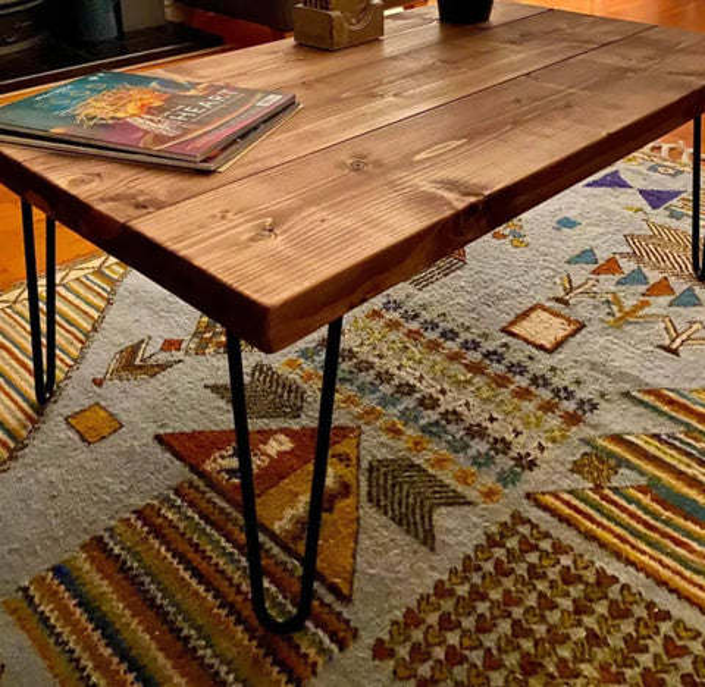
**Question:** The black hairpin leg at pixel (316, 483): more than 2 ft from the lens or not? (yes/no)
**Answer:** Yes

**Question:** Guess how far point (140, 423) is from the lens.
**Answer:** 6 ft

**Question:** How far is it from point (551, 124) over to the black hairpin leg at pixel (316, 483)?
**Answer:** 2 ft

